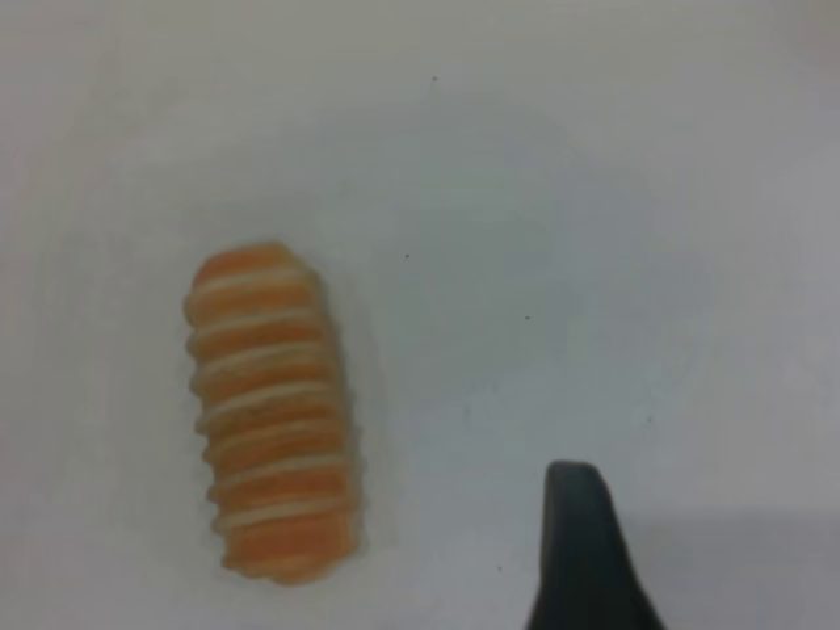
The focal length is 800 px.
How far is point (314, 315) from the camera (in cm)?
34.8
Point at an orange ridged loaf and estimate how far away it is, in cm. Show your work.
Pixel: (274, 414)
Edge pixels: (250, 244), (294, 583)
Span in pixels = √((294 − 250)² + (583 − 244)²) = 342 px
Physical span ≈ 14.8 cm
Distance from the camera = focal length × physical span ÷ span in pixels = 800 × 14.8 ÷ 342 = 34.6 cm
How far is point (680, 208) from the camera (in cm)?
36.5
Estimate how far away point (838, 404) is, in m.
0.33
